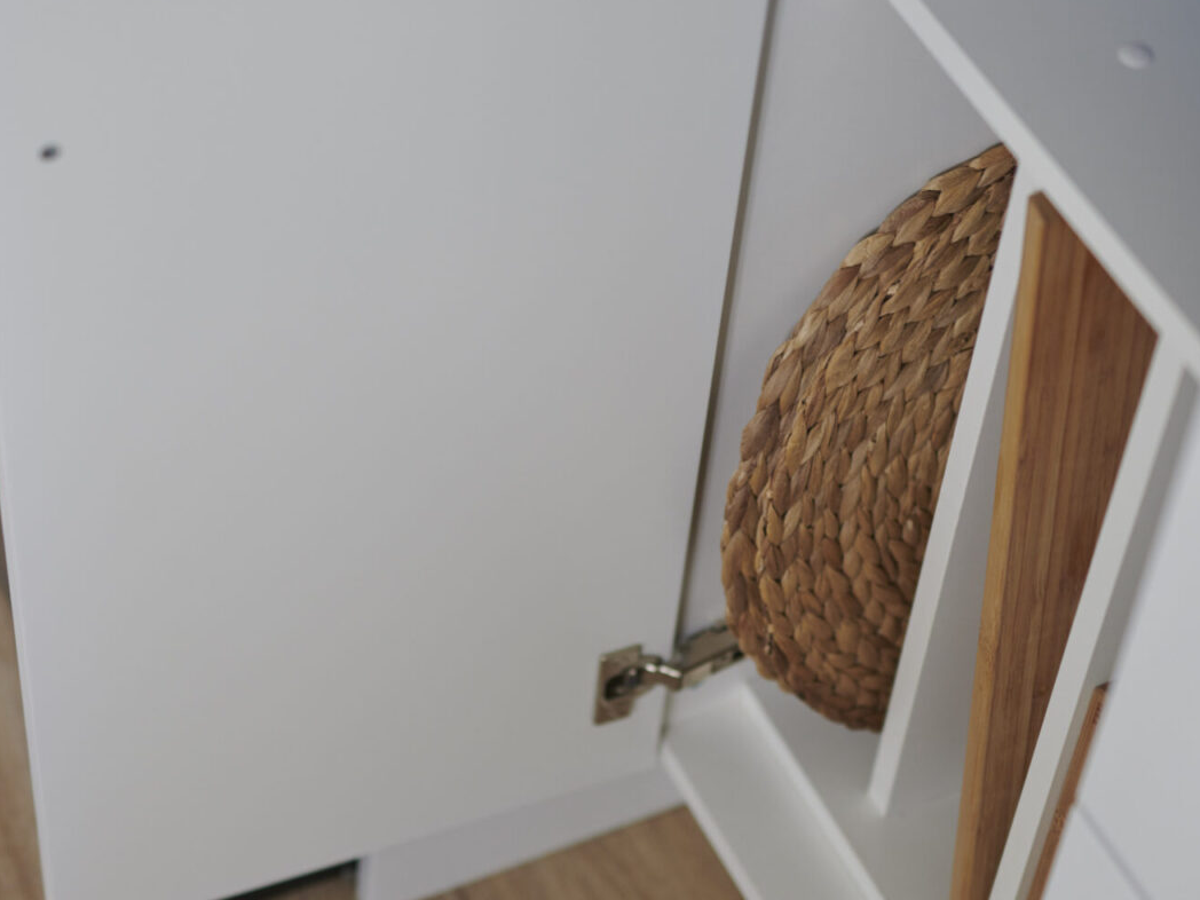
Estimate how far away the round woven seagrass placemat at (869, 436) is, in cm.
84.2
